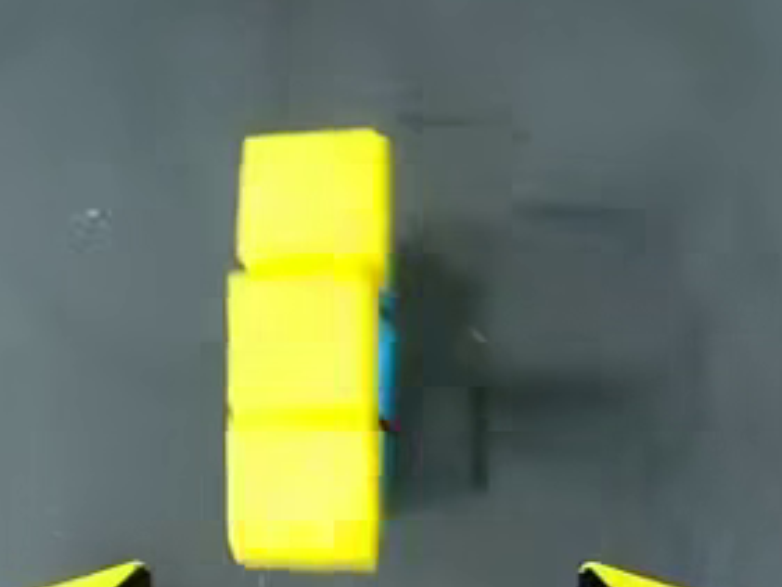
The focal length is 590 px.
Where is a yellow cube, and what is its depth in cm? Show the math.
Location: (315, 190)
Edge pixels: (242, 199), (392, 208)
Size in the image = √((392 − 242)² + (208 − 199)²) = 150 px
Actual size ≈ 3.2 cm
Depth = focal length × actual size ÷ size in the image = 590 × 3.2 ÷ 150 = 12.6 cm
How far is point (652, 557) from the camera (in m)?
0.196
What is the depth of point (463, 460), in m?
0.203
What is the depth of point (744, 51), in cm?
20.5
